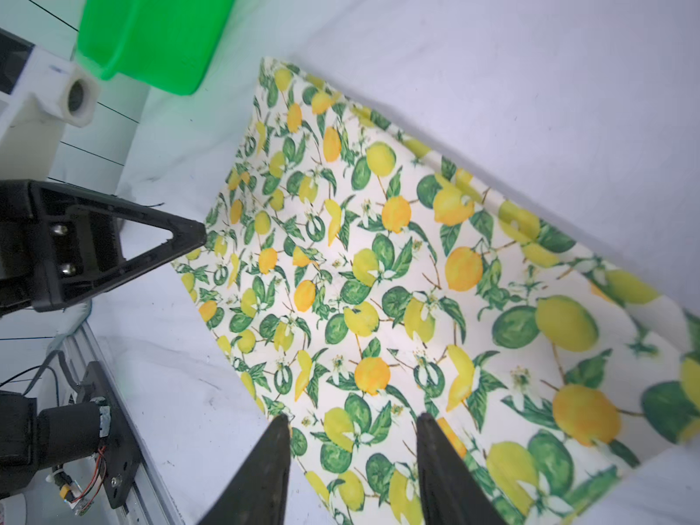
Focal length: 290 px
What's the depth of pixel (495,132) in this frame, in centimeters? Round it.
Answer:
18 cm
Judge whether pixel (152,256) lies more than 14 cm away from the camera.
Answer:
Yes
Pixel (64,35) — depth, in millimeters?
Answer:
457 mm
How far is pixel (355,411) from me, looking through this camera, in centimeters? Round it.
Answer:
20 cm
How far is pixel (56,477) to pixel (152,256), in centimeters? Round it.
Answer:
42 cm
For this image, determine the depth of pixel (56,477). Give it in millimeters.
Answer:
389 mm
